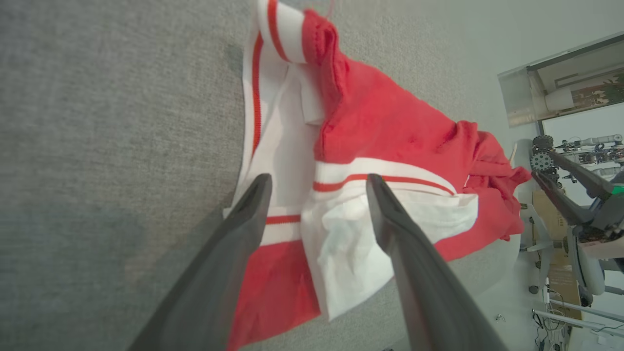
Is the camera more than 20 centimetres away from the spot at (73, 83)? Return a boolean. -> False
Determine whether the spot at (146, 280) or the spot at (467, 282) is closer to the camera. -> The spot at (146, 280)
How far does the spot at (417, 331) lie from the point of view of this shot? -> 6.1 centimetres
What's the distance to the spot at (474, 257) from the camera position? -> 30.0 centimetres
